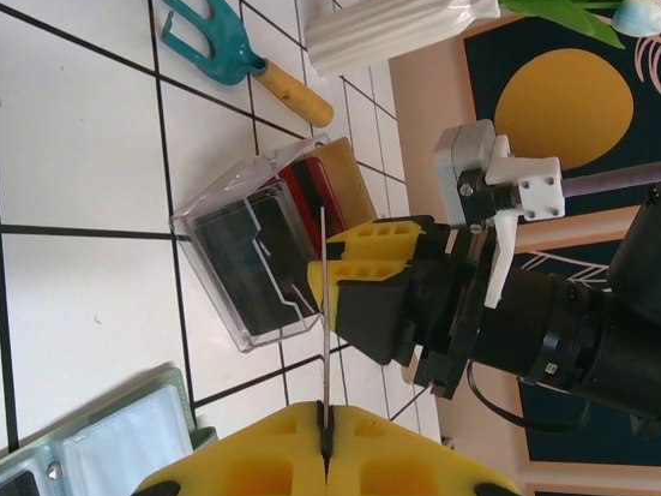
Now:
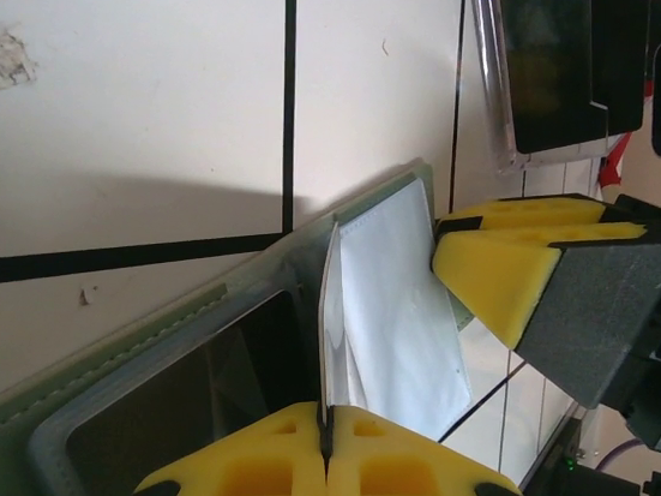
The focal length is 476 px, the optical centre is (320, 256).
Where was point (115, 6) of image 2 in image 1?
out of view
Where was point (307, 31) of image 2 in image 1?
[24, 331]
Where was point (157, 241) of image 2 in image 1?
out of view
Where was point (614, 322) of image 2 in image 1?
hidden
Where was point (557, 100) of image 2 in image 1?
[262, 301]
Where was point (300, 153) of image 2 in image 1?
[24, 404]
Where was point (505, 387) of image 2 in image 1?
out of view
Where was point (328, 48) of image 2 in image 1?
[44, 334]
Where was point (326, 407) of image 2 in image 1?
on the gripper
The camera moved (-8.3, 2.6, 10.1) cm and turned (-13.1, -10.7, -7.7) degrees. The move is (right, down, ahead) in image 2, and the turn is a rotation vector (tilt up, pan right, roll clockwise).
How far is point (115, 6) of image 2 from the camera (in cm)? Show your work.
Match in image 1: out of view, so can't triangulate
Depth ~ 8.2 cm
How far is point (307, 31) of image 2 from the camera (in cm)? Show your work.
Match in image 1: (24, 331)
Lens distortion: small
With the camera's turn undone = (24, 331) rotated by (13.1, 10.7, 7.7) degrees = (136, 189)
Shift in x = 136 - 307 = -171 px
Pixels from centre = 136 - 320 = -184 px
Depth = (focal length * move right - pixels from centre * move ahead) / shift = (476 * (-8.3) - (-184) * 10.1) / (-171) = (-3950.8 - (-1858.4)) / (-171) = -2092.4 / (-171) = 12.2 cm
